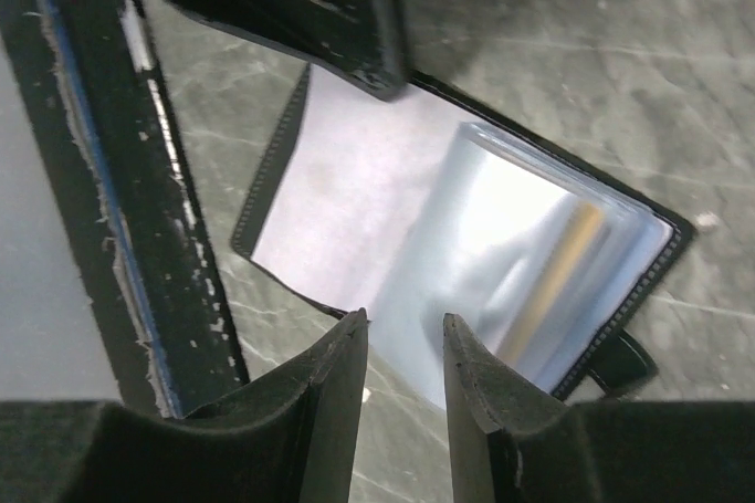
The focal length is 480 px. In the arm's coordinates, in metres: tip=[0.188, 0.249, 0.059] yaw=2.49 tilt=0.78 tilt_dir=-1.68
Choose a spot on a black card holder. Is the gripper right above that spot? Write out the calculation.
Black card holder: pixel (616, 362)
Going straight down, the gripper lands at: (434, 303)
Gap right in the image ≈ 0.059 m
Gap up in the image ≈ -0.019 m
Image right, in the arm's axes = (cos(yaw), sin(yaw)) = (cos(2.49), sin(2.49)) = (-0.795, 0.606)
Image up, in the arm's axes = (-sin(yaw), cos(yaw)) = (-0.606, -0.795)
Move = gap right × image right + gap up × image up = 0.059 × (-0.795, 0.606) + (-0.019) × (-0.606, -0.795) = (-0.035, 0.051) m
Goal = tip + move = (0.188, 0.249) + (-0.035, 0.051) = (0.153, 0.300) m
Distance to move = √((-0.035)² + 0.051²) = 0.062 m
Lined up (within 0.02 m)? 0.062 ≥ 0.02, so no
